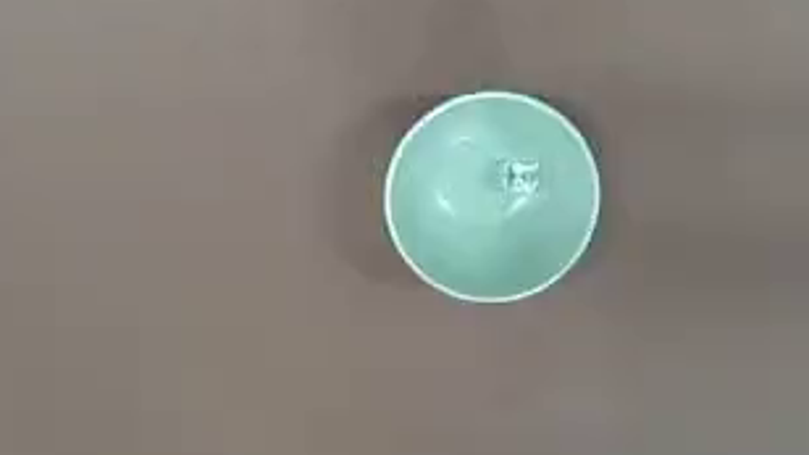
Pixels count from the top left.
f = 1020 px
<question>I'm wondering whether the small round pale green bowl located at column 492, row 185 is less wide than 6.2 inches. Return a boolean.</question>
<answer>True</answer>
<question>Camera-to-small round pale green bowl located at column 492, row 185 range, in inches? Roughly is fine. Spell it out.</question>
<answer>Twenty-four inches</answer>
